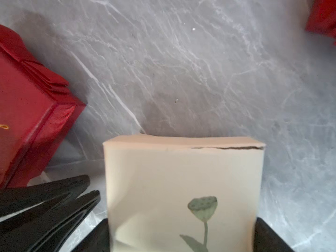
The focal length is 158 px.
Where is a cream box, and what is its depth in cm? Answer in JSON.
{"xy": [181, 184], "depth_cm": 8.6}
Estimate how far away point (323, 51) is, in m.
0.117
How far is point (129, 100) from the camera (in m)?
0.135
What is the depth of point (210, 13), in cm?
12.0
